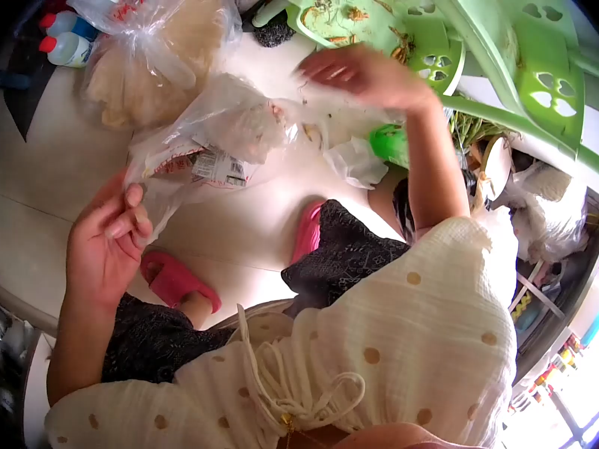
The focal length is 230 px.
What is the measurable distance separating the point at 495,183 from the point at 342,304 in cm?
62.4

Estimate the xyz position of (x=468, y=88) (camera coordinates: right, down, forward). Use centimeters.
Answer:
(41.9, -34.5, 38.1)

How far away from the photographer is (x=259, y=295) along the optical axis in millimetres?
604

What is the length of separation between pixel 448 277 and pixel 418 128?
6.08 inches

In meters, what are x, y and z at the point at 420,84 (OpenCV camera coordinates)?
(0.120, -0.141, 0.174)

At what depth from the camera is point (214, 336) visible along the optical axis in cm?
33.3

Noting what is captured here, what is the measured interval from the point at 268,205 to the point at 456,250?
0.43 metres

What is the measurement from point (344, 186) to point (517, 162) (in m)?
0.69

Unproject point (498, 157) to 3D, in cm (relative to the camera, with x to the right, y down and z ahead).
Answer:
(55.9, -19.6, 44.5)

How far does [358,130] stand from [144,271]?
0.63m

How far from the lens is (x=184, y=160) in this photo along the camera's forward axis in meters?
0.39

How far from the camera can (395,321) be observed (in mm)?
163

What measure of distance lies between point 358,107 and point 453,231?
408mm

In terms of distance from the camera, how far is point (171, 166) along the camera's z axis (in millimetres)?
377

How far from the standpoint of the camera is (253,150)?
0.32 m

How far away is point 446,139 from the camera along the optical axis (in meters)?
0.20

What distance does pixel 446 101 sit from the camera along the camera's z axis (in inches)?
13.19

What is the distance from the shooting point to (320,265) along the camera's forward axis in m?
0.28
